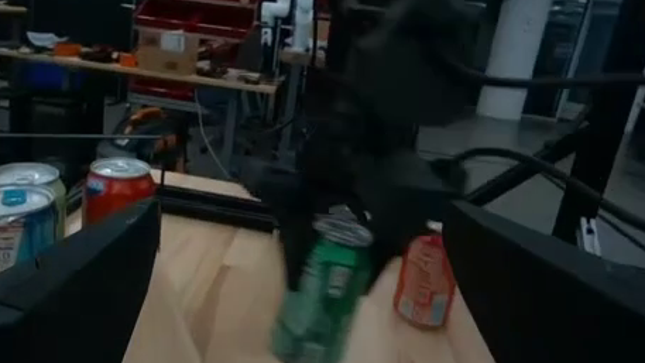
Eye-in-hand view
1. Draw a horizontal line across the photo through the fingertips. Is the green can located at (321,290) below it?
Yes.
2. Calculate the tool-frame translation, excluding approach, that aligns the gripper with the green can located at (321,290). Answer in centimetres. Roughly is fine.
You'd move 3 cm right and 17 cm down.
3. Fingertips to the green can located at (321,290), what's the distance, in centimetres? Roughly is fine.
Distance is 27 cm.
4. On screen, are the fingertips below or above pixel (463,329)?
In the camera image, the fingertips are above pixel (463,329).
